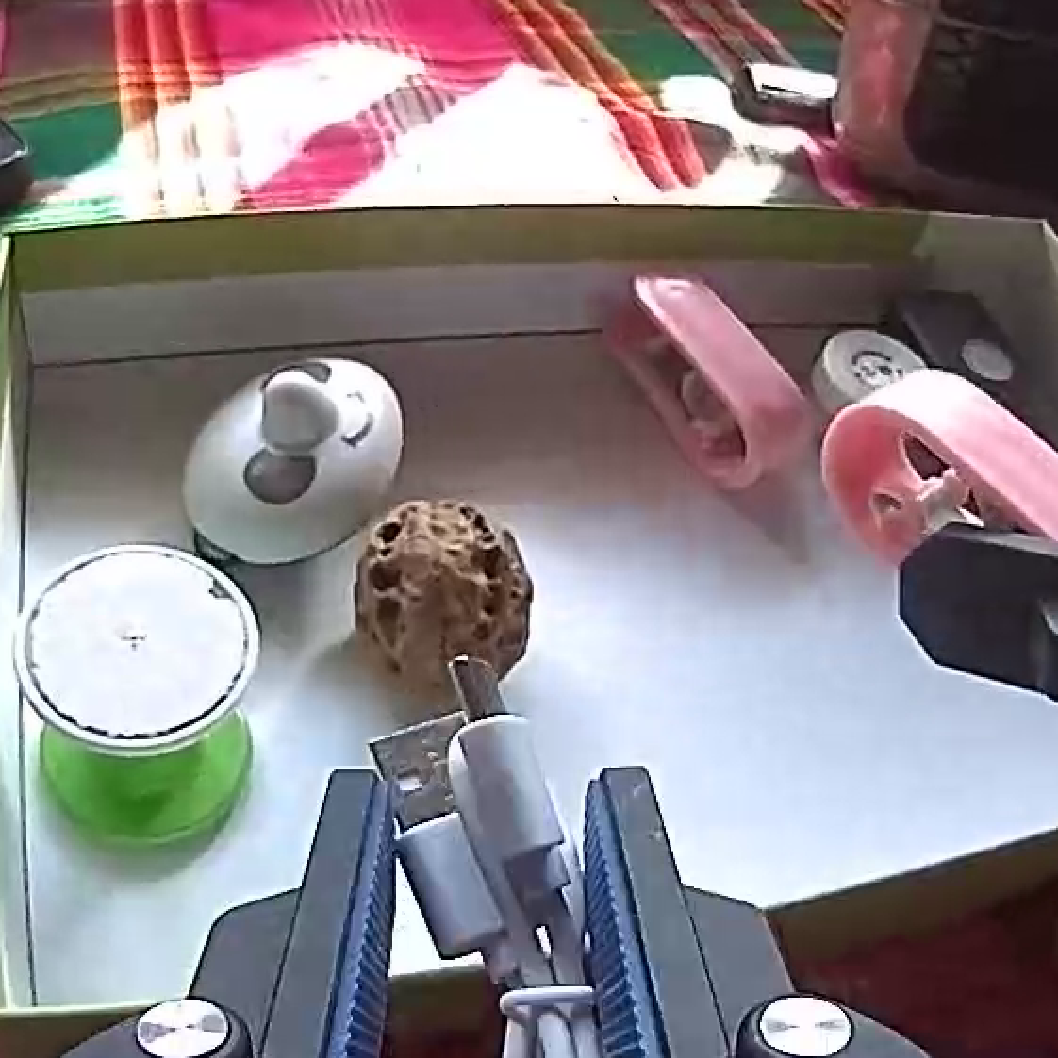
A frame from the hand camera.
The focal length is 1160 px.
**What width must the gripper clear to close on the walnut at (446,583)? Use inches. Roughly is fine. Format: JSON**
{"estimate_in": 1}

